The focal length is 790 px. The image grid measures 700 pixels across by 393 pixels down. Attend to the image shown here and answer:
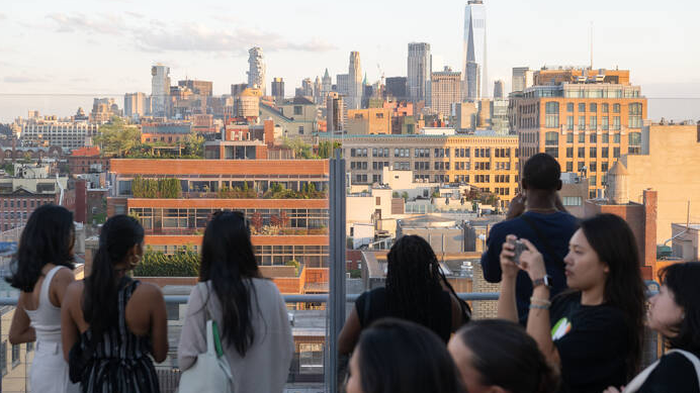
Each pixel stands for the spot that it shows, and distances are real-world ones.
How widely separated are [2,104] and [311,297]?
219 centimetres

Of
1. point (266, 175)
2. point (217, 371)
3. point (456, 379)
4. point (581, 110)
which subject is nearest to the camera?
point (456, 379)

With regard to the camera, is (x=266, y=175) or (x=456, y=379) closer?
(x=456, y=379)

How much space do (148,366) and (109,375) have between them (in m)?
0.15

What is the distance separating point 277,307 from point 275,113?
525 cm

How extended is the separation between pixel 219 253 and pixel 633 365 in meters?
1.55

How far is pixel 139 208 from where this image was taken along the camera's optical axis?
17.0ft

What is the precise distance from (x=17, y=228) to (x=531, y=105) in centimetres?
1047

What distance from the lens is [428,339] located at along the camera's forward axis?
5.14 ft

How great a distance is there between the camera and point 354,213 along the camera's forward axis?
4.78m

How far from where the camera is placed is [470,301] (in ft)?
14.8

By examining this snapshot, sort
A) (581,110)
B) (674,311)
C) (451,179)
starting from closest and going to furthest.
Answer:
(674,311), (581,110), (451,179)

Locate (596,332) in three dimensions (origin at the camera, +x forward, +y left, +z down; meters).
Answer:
(2.63, -0.82, 0.46)

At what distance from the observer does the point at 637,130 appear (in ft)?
16.4

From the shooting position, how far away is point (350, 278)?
166 inches

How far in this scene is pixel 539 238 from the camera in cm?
323

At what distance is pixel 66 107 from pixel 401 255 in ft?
9.48

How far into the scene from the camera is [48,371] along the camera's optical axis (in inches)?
128

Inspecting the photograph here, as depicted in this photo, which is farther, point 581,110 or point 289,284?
point 581,110

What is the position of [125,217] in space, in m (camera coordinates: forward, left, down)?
(3.20, 0.90, 0.09)

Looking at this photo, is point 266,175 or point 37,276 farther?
point 266,175

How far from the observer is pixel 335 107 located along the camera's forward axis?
663 cm

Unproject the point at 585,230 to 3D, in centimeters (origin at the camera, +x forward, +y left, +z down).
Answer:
(278, -83, 12)
